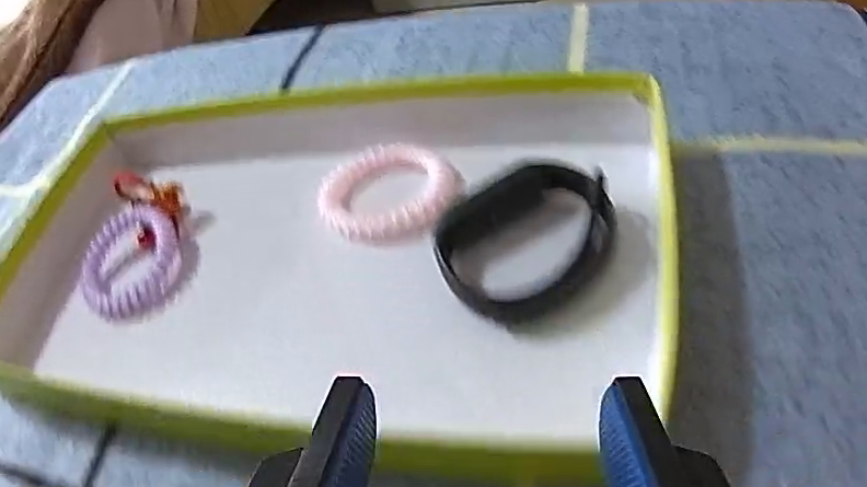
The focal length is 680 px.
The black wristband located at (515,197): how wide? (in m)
0.061
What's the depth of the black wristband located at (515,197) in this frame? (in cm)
23.8
